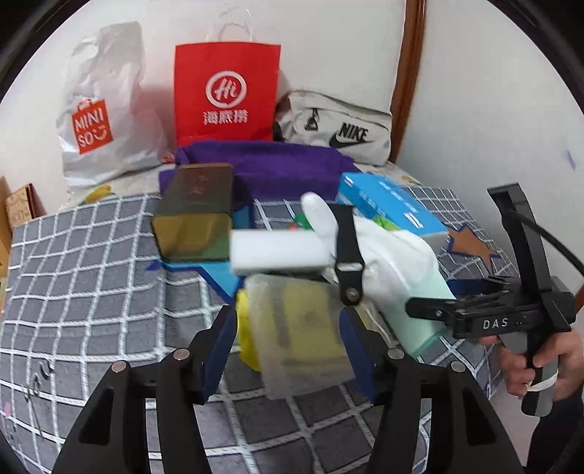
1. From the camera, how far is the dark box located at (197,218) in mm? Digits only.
187
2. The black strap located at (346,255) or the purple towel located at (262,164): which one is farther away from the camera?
purple towel
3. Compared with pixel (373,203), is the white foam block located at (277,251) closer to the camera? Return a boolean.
true
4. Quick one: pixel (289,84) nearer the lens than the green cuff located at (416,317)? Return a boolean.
false
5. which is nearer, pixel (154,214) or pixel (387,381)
pixel (387,381)
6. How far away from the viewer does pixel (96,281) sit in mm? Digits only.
175
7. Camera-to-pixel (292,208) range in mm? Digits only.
319
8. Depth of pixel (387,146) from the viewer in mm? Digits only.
556
